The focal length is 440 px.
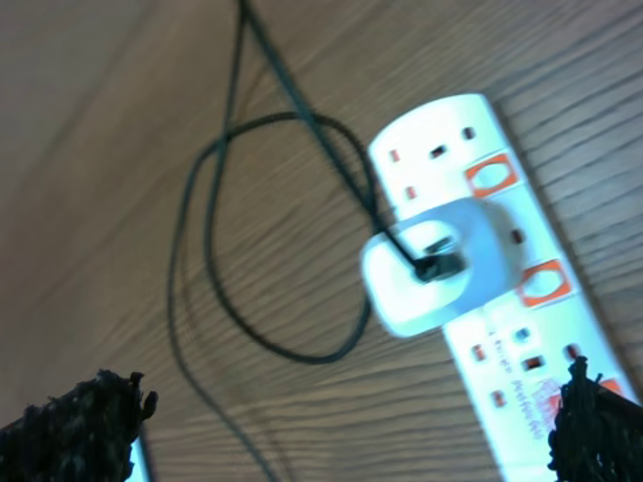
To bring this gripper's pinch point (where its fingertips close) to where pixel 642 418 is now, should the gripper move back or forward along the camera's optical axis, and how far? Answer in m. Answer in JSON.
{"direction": "back", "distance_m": 0.026}

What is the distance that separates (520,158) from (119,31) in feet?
1.36

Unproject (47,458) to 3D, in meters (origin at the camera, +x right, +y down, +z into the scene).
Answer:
(-0.042, 0.034, 0.070)

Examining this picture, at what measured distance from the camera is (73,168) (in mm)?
541

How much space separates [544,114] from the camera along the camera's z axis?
0.20 m

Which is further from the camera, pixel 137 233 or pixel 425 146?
pixel 137 233

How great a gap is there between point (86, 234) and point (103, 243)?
45mm

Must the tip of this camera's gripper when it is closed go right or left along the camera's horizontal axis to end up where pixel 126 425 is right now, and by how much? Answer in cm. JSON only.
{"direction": "left", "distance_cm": 4.7}

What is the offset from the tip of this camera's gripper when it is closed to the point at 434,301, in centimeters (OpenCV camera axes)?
(4.1, -0.9, 8.7)

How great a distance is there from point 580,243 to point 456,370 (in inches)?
3.72

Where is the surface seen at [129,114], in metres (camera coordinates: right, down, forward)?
(-0.194, -0.129, 0.453)

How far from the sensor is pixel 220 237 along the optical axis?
0.36m

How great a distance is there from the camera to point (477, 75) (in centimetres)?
22.4

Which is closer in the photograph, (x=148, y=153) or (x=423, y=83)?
(x=423, y=83)

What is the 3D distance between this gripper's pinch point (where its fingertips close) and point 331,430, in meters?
0.22

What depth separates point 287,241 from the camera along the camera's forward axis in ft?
1.04

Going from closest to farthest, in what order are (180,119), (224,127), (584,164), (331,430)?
(584,164) < (331,430) < (224,127) < (180,119)

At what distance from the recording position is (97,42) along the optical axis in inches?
17.65

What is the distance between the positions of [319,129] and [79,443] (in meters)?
0.25

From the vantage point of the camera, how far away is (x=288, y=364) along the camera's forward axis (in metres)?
0.32

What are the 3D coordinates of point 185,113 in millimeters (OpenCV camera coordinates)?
(-119, -113, 391)

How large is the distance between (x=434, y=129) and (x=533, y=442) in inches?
6.04

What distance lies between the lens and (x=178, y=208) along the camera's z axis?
15.79 inches

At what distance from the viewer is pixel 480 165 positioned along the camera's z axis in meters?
0.20

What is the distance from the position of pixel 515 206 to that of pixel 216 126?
0.844 feet

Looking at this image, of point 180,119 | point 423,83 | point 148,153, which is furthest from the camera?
point 148,153

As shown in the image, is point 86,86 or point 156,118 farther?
point 86,86
